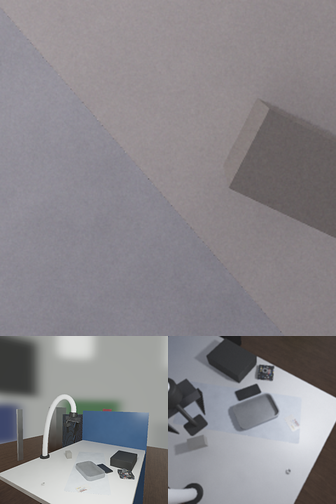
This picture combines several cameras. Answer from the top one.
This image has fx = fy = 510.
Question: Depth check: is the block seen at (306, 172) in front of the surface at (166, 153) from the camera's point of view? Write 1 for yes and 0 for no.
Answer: 1

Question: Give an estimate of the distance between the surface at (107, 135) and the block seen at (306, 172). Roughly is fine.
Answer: The 3D distance between the surface at (107, 135) and the block seen at (306, 172) comes to 13 cm.

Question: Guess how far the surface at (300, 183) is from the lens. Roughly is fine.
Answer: The scene depth at the surface at (300, 183) is 27 cm.

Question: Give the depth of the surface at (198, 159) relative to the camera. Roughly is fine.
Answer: The camera's distance to the surface at (198, 159) comes out to 33 cm.

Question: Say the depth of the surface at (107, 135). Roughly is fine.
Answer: The camera sees the surface at (107, 135) at a depth of 33 cm.

